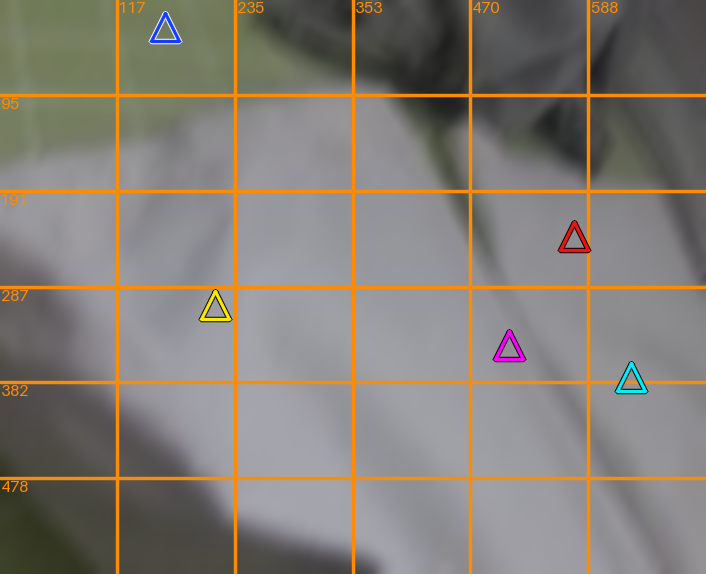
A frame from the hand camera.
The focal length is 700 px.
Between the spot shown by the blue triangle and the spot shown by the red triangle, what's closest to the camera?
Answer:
the spot shown by the blue triangle
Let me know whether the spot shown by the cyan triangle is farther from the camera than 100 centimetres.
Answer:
no
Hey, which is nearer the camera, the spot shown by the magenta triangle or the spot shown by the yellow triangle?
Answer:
the spot shown by the yellow triangle
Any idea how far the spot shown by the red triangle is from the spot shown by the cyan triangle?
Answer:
about 10.4 centimetres
